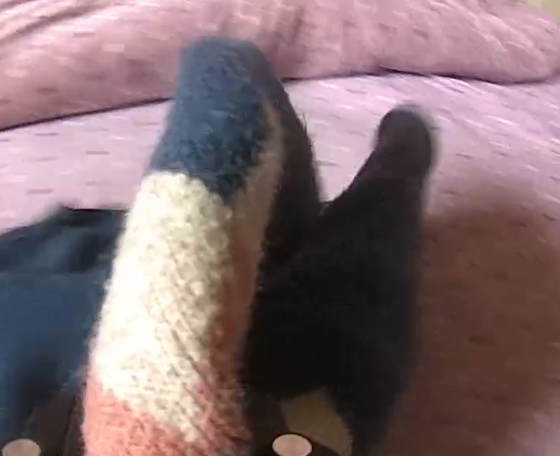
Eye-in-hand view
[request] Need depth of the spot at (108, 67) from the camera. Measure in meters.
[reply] 0.470 m
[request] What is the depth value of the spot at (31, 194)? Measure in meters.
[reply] 0.389 m
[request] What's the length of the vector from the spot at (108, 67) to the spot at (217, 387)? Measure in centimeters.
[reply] 46.8 cm
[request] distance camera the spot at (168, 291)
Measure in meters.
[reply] 0.078 m
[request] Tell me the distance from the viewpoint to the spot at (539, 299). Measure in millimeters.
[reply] 361 mm
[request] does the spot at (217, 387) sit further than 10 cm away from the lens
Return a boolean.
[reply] False
